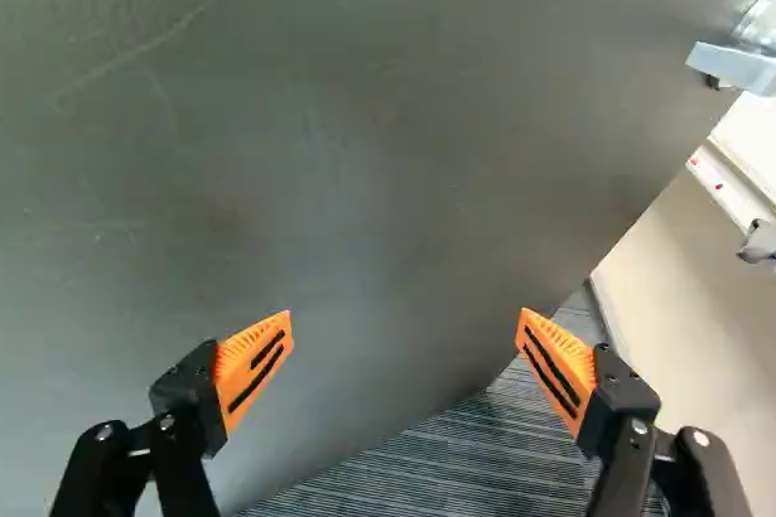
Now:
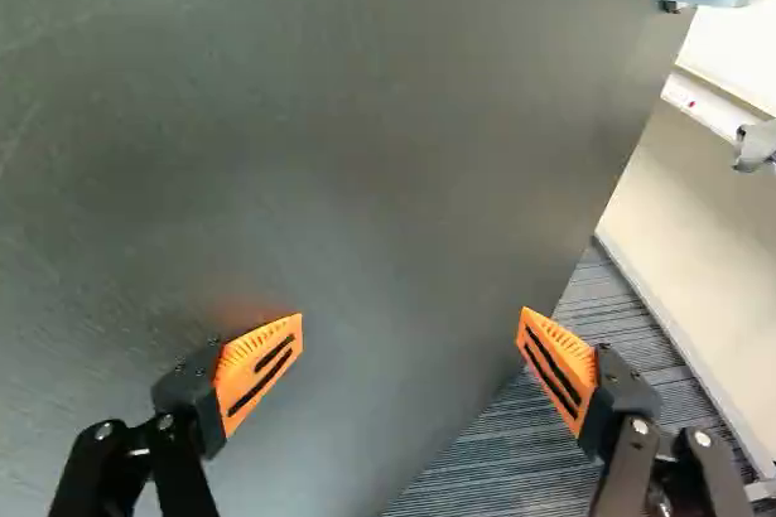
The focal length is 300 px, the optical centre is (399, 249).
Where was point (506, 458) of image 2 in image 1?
[443, 462]
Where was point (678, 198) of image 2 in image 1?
[677, 270]
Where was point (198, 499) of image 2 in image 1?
on the gripper
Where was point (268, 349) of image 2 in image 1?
moved
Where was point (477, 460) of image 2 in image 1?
[416, 456]
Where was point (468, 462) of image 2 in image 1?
[408, 454]
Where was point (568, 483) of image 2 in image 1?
[492, 503]
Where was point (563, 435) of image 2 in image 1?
[502, 457]
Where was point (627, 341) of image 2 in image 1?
hidden
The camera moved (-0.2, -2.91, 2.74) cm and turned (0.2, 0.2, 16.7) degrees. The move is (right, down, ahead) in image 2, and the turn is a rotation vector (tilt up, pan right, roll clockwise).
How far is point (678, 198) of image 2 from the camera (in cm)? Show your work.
Same point in image 1: (677, 270)
Lens distortion: small
Without the rotation = (677, 270) rotated by (-0.2, -0.2, -16.7) degrees = (669, 191)
Disparity in x = 669 − 678 = -9 px, too small to triangulate
Estimated depth ≈ 92.4 cm
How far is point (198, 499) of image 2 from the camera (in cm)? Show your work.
Same point in image 1: it moves with the camera, so can't triangulate
Estimated depth ≈ 8.1 cm
